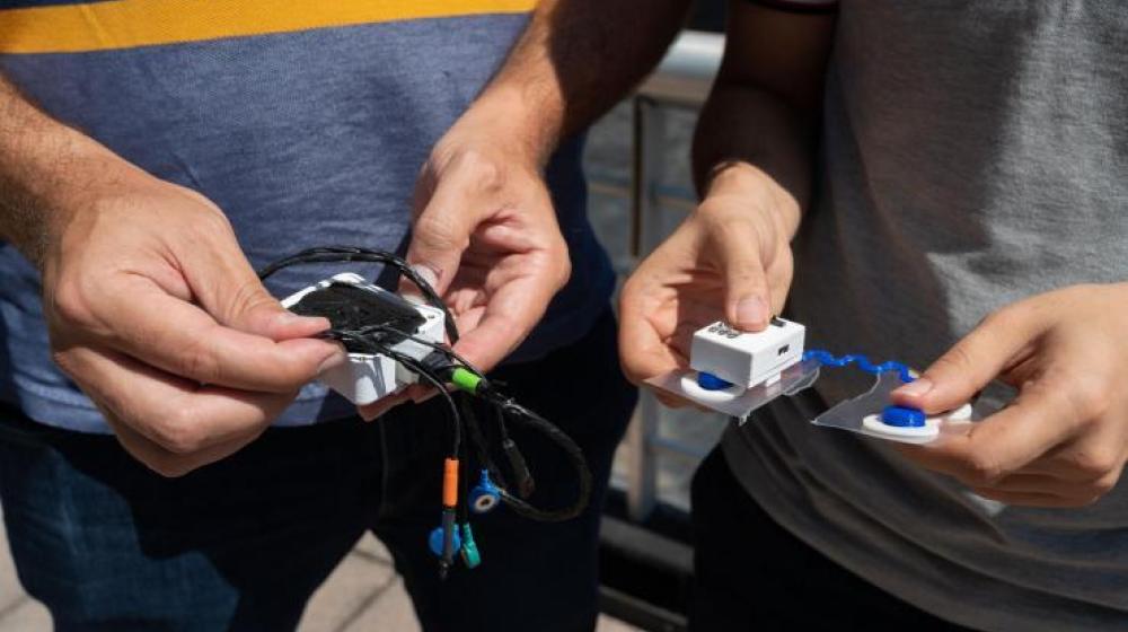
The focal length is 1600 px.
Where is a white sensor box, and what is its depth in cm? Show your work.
Pixel: (376, 367)
Edges: (282, 303), (417, 377)
Apparent span = √((417 − 282)² + (377 − 303)²) = 154 px
Actual span ≈ 7.4 cm
Depth = focal length × actual span / apparent span = 1600 × 7.4 / 154 = 76.9 cm
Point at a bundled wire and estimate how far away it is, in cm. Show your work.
Pixel: (464, 382)
Edges: (317, 248), (576, 515)
Apparent span = √((576 − 317)² + (515 − 248)²) = 372 px
Actual span ≈ 17.7 cm
Depth = focal length × actual span / apparent span = 1600 × 17.7 / 372 = 76.1 cm
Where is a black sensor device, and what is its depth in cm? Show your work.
Pixel: (361, 312)
Edges: (298, 300), (424, 322)
Apparent span = √((424 − 298)² + (322 − 300)²) = 128 px
Actual span ≈ 6.4 cm
Depth = focal length × actual span / apparent span = 1600 × 6.4 / 128 = 80.0 cm
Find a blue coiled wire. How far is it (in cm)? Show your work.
Pixel: (860, 362)
Edges: (803, 353), (915, 378)
Apparent span = √((915 − 803)² + (378 − 353)²) = 115 px
Actual span ≈ 5.7 cm
Depth = focal length × actual span / apparent span = 1600 × 5.7 / 115 = 79.3 cm
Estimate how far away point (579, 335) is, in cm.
102.5
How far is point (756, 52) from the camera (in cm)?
95.3
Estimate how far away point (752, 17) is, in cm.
93.6
